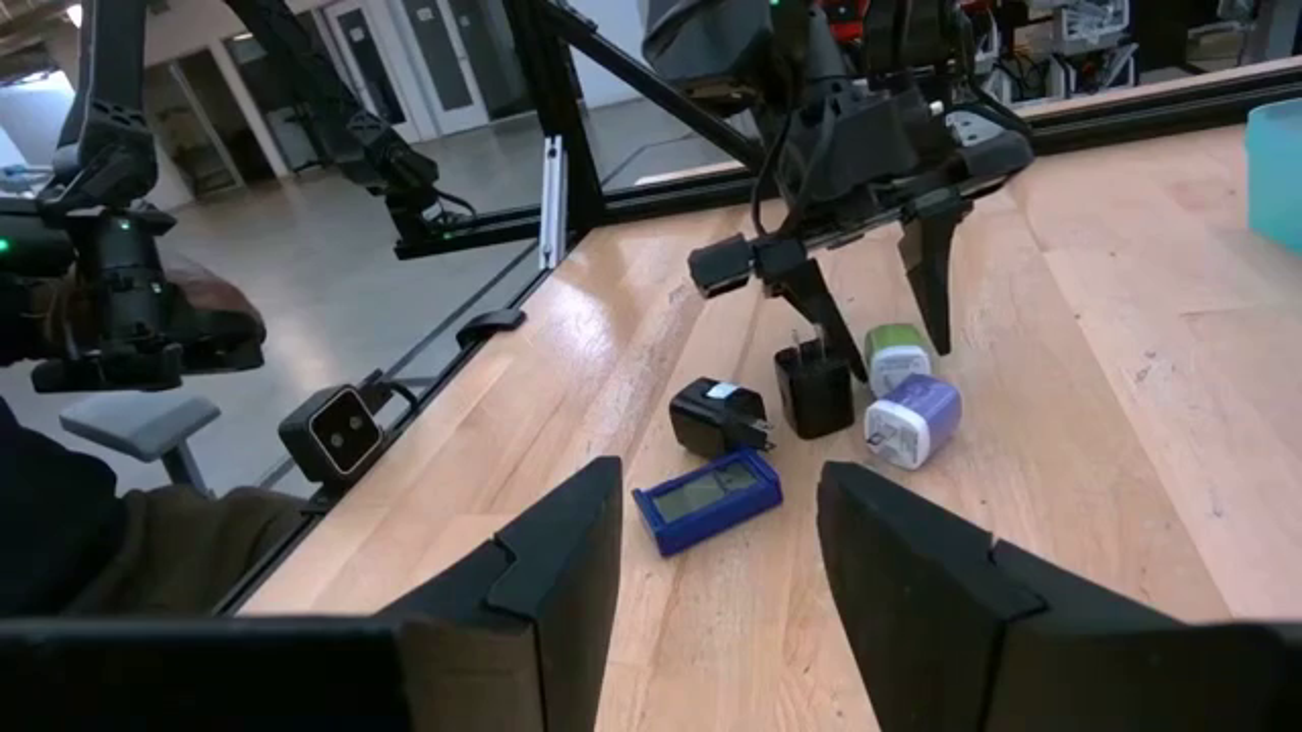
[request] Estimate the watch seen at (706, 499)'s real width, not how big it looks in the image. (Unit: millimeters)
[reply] Around 33 millimeters across.
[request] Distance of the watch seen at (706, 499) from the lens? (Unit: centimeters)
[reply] Somewhere near 29.9 centimeters.
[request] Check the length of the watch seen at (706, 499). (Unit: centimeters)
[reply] Best guess, 6.2 centimeters.
